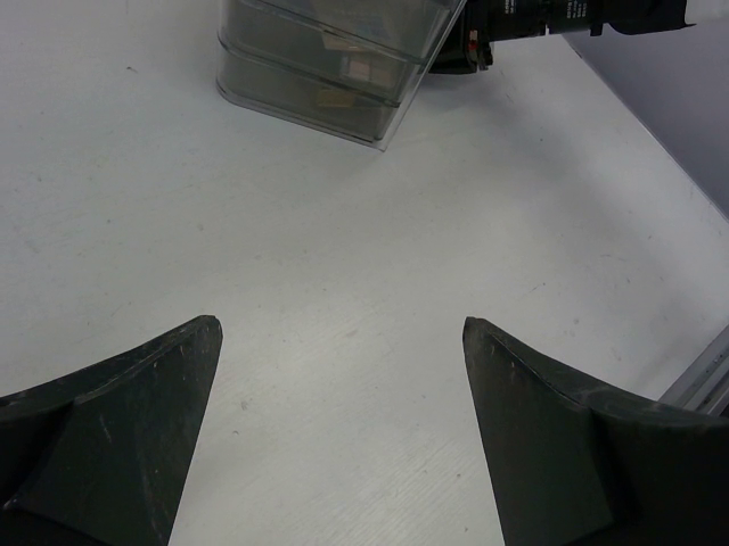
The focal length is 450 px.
<question>Check whether the distance from the camera to the drawers at <330, 68> exceeds 6 inches. Reply YES or NO.</question>
<answer>YES</answer>
<question>What's the length of the vector from the drawers at <330, 68> to the spot at pixel <27, 455>?</question>
<answer>15.0 inches</answer>
<question>For the spot at pixel <187, 173> and the spot at pixel <236, 402>, which is farther from the camera?</question>
<answer>the spot at pixel <187, 173></answer>
<question>Please determine whether the spot at pixel <560, 195> is closer to the camera than the spot at pixel <590, 89>. Reply YES or NO.</question>
<answer>YES</answer>
<question>How far is the spot at pixel <27, 455> from where the picture was taken?</question>
<answer>2.6 inches</answer>
